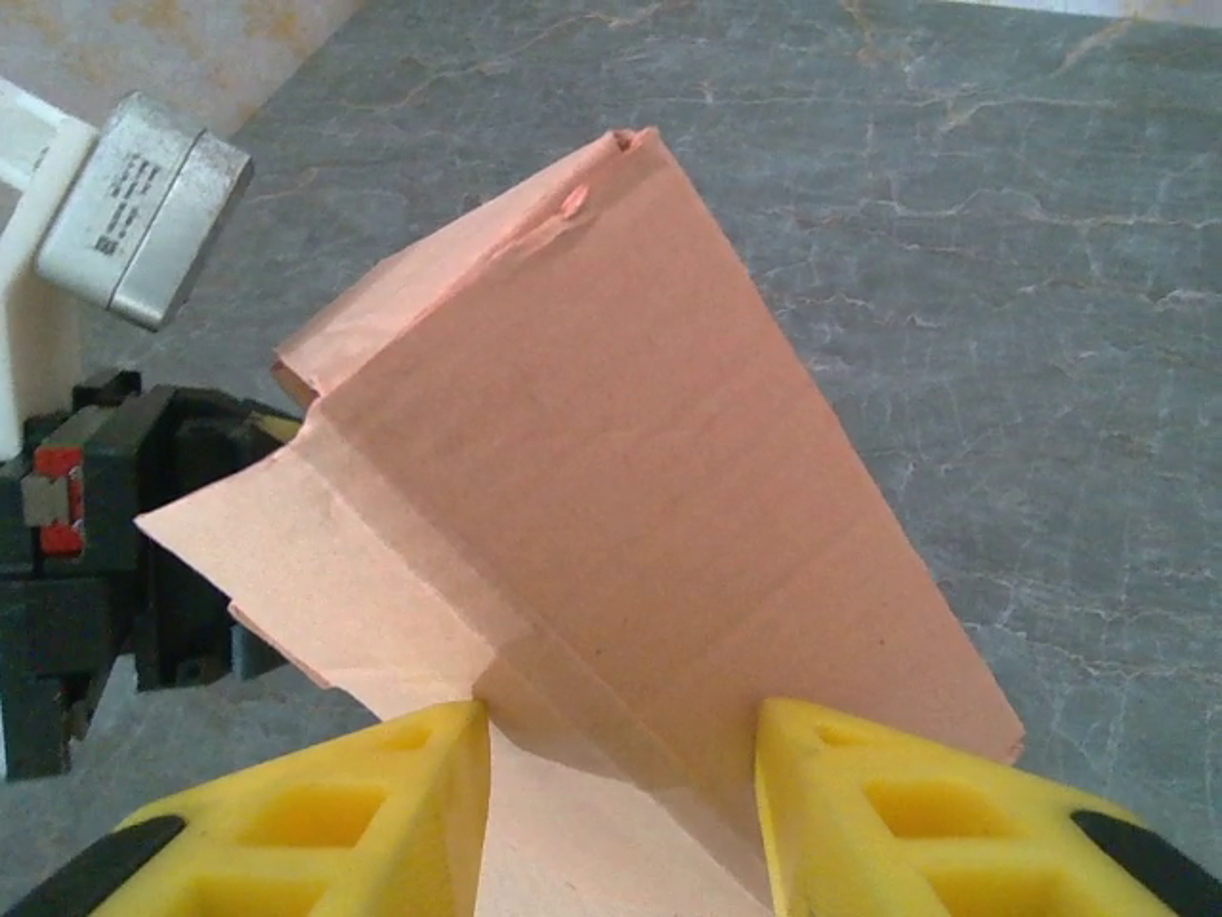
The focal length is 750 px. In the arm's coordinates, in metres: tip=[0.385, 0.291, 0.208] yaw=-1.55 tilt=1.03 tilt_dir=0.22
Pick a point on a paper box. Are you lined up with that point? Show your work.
Paper box: pixel (569, 497)
Spot straight below the gripper: (621, 733)
Offset right in the picture ≈ 0.002 m
Offset up in the picture ≈ 0.019 m
Picture right, in the arm's axes = (cos(yaw), sin(yaw)) = (cos(-1.55), sin(-1.55)) = (0.021, -1.000)
Picture up, in the arm's axes = (-sin(yaw), cos(yaw)) = (1.000, 0.021)
Move = offset right × picture right + offset up × picture up = 0.002 × (0.021, -1.000) + 0.019 × (1.000, 0.021) = (0.019, -0.002) m
Goal = tip + move = (0.385, 0.291) + (0.019, -0.002) = (0.404, 0.289) m
Length of the move = √(0.019² + (-0.002)²) = 0.019 m
Lined up (within 0.02 m)? 0.019 < 0.02, so yes
